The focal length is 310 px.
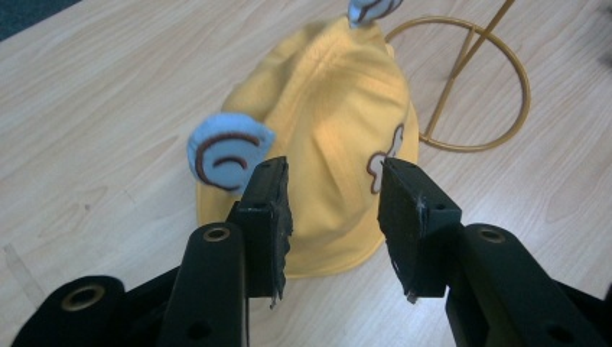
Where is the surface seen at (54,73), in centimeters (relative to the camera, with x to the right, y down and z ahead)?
(-24.3, -9.7, 30.0)

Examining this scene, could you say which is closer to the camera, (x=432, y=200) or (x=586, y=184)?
(x=432, y=200)

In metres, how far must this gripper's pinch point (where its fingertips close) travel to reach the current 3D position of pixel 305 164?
0.069

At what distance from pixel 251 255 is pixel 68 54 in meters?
0.347

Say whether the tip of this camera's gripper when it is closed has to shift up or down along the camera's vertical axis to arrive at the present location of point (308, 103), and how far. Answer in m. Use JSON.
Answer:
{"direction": "up", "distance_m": 0.045}

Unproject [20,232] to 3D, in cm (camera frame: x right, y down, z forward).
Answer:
(-22.9, 4.7, 25.0)

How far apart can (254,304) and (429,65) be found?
0.928 feet

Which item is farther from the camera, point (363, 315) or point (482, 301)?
point (363, 315)

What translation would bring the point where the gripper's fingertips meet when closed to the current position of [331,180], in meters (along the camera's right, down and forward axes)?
(0.005, -0.004, 0.072)

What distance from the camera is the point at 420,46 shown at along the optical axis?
33.1 centimetres

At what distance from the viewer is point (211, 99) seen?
299 millimetres

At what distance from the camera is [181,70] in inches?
12.12

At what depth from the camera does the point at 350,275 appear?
0.824ft

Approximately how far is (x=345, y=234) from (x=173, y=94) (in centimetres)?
20.9

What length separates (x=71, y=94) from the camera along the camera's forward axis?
0.293 metres

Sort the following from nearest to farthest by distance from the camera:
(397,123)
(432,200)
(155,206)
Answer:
(432,200) → (397,123) → (155,206)

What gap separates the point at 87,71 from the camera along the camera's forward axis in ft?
0.991

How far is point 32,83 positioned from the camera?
0.968 ft

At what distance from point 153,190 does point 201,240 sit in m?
0.223

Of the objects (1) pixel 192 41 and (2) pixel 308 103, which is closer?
(2) pixel 308 103

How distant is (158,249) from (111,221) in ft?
0.152

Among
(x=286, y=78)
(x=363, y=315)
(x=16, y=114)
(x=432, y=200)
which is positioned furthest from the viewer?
(x=16, y=114)

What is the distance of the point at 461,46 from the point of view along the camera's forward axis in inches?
13.17

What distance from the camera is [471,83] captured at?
32.0 cm

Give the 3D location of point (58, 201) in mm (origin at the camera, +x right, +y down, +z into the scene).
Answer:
(-207, 23, 259)

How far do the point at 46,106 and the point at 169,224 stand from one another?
168mm

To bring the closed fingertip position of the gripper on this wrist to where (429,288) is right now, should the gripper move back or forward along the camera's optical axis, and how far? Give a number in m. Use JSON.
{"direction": "back", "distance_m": 0.034}
